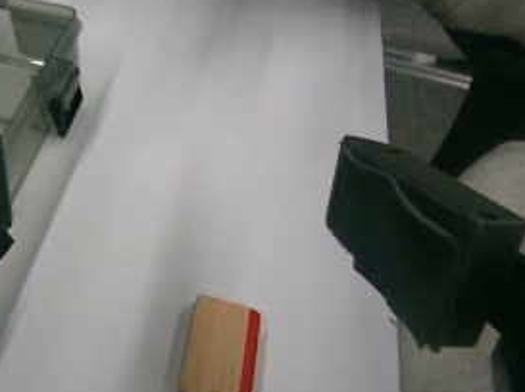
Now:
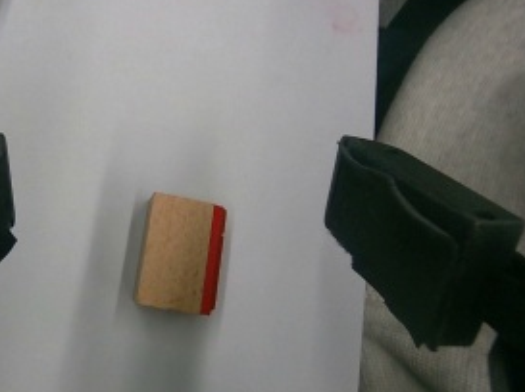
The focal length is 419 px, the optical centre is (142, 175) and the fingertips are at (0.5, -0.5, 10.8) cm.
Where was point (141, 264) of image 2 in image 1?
[185, 355]
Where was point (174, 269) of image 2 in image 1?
[213, 362]
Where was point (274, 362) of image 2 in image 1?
out of view
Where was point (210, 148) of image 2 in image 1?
[247, 254]
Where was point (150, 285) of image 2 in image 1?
[193, 375]
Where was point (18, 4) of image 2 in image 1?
[98, 145]
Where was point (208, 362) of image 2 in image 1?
out of view
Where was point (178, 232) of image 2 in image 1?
[218, 329]
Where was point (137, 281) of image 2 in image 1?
[180, 373]
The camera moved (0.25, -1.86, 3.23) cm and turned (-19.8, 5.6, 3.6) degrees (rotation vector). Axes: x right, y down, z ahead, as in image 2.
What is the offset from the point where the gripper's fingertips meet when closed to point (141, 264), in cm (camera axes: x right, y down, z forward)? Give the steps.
Match in image 1: (185, 355)
Lens distortion: small
Corrected for the turn = (185, 355) rotated by (19.8, -5.6, -3.6) degrees = (148, 198)
Parallax in y = 198 - 264 = -66 px
Pixels from centre = 198 - 175 = 23 px
Depth = (focal length * move down - pixels from centre * move ahead) / parallax = (419 * (-1.86) - 23 * 3.23) / (-66) = (-779.34 - 74.29) / (-66) = -853.63 / (-66) = 12.9 cm
Right of the camera = (x - centre x) * depth / focal length = (141 - 142) * 12.9 / 419 = 0.0 cm
Down from the camera = (y - centre y) * depth / focal length = (264 - 175) * 12.9 / 419 = 2.7 cm
Offset = (right, down, depth) - fingertips = (0.0, 2.7, 12.9) - (0.5, -0.5, 10.8) = (-0.5, 3.2, 2.1) cm
If I closed now, would that point be between the fingertips? no
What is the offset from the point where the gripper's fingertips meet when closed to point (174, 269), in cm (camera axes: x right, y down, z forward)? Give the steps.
Match in image 1: (213, 362)
Lens distortion: small
Corrected for the turn = (213, 362) rotated by (19.8, -5.6, -3.6) degrees = (173, 202)
Parallax in y = 202 - 269 = -67 px
Pixels from centre = 202 - 175 = 27 px
Depth = (focal length * move down - pixels from centre * move ahead) / parallax = (419 * (-1.86) - 27 * 3.23) / (-67) = (-779.34 - 87.21) / (-67) = -866.55 / (-67) = 12.9 cm
Right of the camera = (x - centre x) * depth / focal length = (174 - 142) * 12.9 / 419 = 1.0 cm
Down from the camera = (y - centre y) * depth / focal length = (269 - 175) * 12.9 / 419 = 2.9 cm
Offset = (right, down, depth) - fingertips = (1.0, 2.9, 12.9) - (0.5, -0.5, 10.8) = (0.5, 3.4, 2.1) cm
If I closed now, would that point be between the fingertips? no
